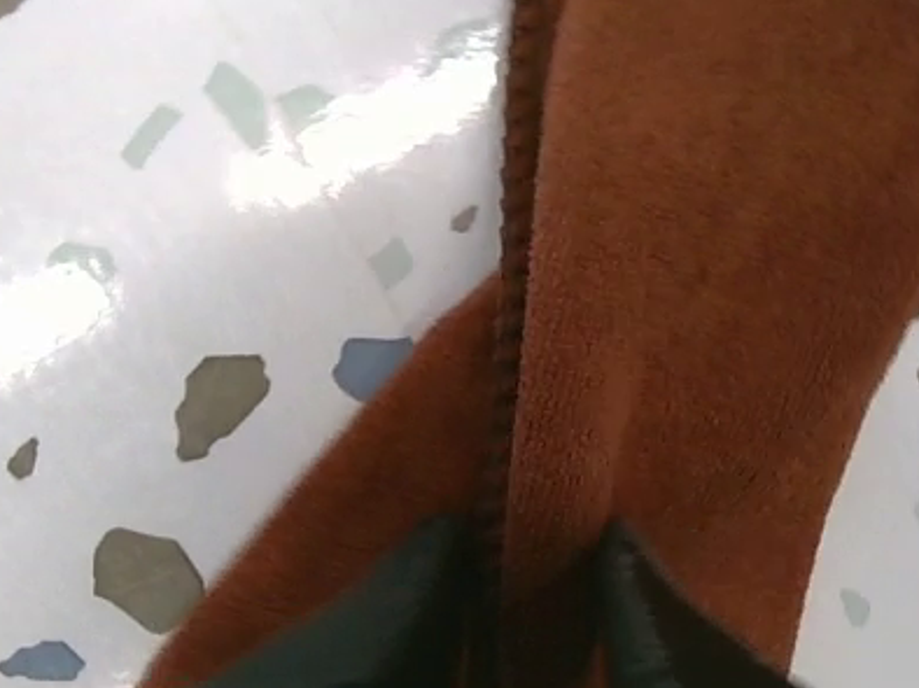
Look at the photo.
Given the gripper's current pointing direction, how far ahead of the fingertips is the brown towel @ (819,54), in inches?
2.1 in

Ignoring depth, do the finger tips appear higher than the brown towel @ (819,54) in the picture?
no

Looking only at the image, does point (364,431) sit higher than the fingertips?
yes

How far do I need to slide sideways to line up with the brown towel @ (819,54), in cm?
4.6 cm to the right

